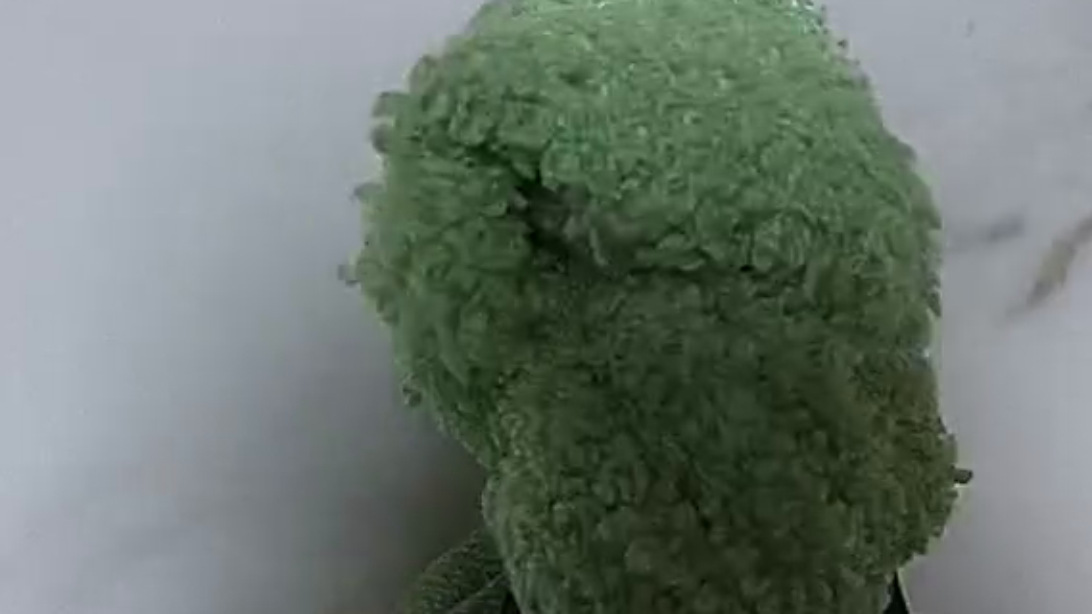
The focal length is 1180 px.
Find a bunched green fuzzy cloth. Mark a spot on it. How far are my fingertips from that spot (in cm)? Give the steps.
Where the fingertips would meet: at (706, 574), depth ~ 13.1 cm
Bunched green fuzzy cloth: at (663, 348), depth ~ 9.1 cm
Ahead = object depth - fingertip depth = 9.1 - 13.1 = -4.0 cm
Right of the fingertips ~ -0.3 cm
Down from the fingertips ~ -2.8 cm
Total distance = sqrt(ahead**2 + right**2 + down**2) = sqrt((-4.0)**2 + (-0.3)**2 + (-2.8)**2) = 4.9 cm
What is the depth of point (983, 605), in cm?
15.2
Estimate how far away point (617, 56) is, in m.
0.09
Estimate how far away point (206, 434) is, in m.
0.13
